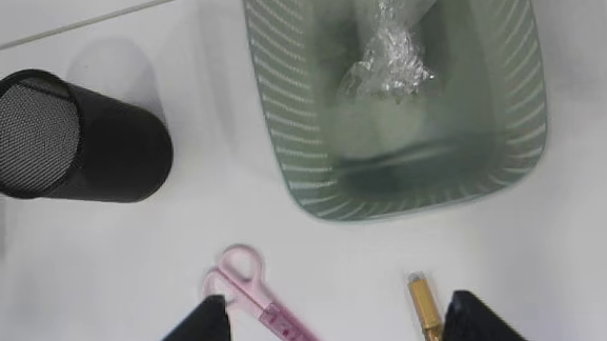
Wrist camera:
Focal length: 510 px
Operator: What distance along the pointing axis separates the jaws from the basket @ (304, 166)? In mm, please.
Robot: 213 millimetres
Operator: Am I to the right of the basket @ (304, 166), meaning I should slide left?
Robot: yes
